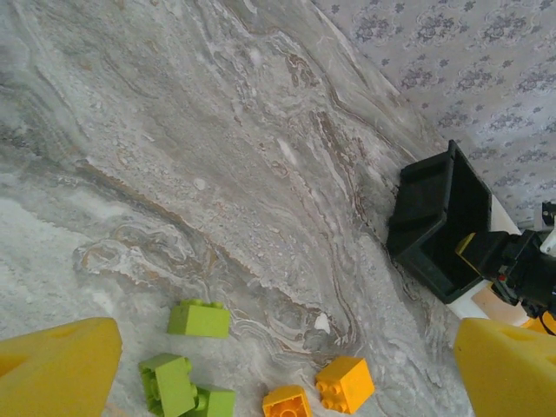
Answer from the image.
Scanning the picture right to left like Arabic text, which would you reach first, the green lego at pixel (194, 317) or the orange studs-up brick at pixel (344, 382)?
the orange studs-up brick
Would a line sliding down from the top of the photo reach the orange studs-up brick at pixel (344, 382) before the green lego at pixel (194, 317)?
no
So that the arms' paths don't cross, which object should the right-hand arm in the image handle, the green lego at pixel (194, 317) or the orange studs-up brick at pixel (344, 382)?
the orange studs-up brick
